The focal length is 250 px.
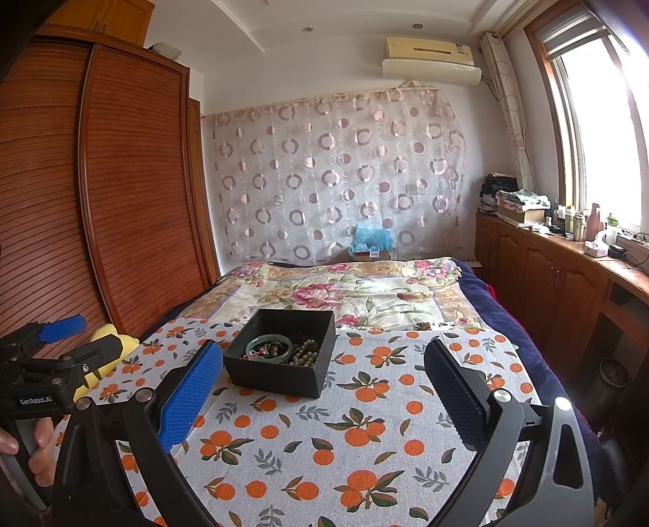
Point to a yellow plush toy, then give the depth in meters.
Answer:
(127,346), 0.570 meters

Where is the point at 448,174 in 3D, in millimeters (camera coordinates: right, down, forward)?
(1063, -840, 1820)

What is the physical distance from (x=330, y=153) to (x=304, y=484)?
2.152 m

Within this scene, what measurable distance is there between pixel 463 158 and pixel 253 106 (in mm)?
1941

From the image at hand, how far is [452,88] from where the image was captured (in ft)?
5.085

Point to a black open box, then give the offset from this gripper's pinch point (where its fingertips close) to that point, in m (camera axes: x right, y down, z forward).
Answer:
(280,375), offset (-0.052, 0.086, 0.149)

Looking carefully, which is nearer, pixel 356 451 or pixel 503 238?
pixel 356 451

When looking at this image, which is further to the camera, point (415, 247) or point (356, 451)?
point (415, 247)

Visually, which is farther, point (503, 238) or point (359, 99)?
point (359, 99)

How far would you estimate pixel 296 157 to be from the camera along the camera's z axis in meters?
1.994

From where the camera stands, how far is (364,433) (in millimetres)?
228

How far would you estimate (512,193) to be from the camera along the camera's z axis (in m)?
1.291

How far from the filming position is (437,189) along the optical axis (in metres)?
1.884

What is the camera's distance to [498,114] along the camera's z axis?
153.2 cm

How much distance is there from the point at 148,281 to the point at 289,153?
1580 mm

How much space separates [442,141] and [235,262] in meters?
2.255

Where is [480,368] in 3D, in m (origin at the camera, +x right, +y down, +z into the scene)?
(0.219, 0.133, 0.282)

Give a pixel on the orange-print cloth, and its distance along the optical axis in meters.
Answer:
(365, 438), 0.222 meters

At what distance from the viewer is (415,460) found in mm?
184

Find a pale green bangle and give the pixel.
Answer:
(269,348)

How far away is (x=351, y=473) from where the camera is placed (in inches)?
7.22
